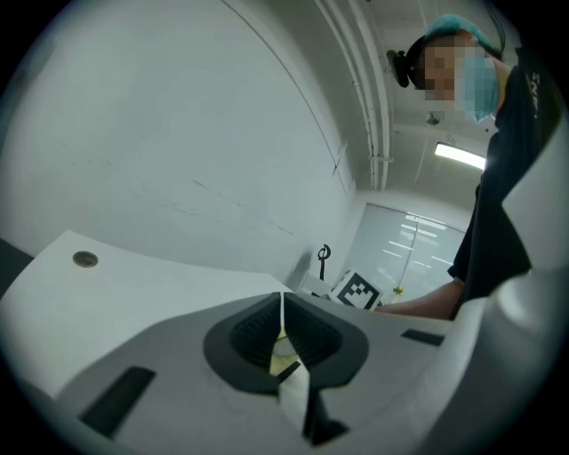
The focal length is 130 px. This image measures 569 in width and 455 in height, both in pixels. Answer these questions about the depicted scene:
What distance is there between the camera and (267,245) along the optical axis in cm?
106.1

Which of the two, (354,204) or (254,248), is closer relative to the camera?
(254,248)

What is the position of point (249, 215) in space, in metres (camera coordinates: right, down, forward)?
(-0.229, -0.078, 0.854)

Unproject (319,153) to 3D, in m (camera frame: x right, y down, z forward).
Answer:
(0.354, -0.753, 1.235)

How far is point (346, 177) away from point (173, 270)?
7.341 ft

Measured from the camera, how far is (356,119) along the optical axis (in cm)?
171.6

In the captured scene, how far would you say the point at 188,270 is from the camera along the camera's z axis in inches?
15.02

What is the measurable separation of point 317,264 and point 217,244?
1628mm

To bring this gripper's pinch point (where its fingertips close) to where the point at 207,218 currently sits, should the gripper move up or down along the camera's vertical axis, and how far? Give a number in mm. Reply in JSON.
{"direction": "up", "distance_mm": 103}

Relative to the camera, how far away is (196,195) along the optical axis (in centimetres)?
58.4

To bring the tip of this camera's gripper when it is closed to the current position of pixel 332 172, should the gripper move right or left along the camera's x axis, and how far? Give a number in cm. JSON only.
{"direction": "right", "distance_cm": 59.6}

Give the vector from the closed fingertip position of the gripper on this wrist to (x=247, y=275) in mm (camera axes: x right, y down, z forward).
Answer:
(-186, 177, 505)

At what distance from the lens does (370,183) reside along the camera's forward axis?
94.05 inches

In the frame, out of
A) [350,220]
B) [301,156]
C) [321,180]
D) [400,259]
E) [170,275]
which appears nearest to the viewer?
[170,275]

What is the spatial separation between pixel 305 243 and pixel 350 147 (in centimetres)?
166.8

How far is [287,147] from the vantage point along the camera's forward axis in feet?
3.01

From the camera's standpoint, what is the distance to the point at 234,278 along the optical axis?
50.7 centimetres

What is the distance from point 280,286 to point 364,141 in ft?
9.51

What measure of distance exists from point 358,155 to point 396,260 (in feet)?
6.60

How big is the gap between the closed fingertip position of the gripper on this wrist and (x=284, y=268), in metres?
1.28

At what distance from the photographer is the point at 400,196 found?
2.03 m

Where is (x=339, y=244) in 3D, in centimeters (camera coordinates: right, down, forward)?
(103.4, 33.0, 242.7)

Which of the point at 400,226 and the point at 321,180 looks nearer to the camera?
the point at 321,180

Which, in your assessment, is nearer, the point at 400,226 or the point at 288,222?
the point at 288,222

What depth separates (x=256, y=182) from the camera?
0.82 metres

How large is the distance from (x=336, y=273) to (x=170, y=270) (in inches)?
97.83

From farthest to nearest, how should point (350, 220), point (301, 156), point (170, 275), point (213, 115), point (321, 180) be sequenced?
point (350, 220) → point (321, 180) → point (301, 156) → point (213, 115) → point (170, 275)
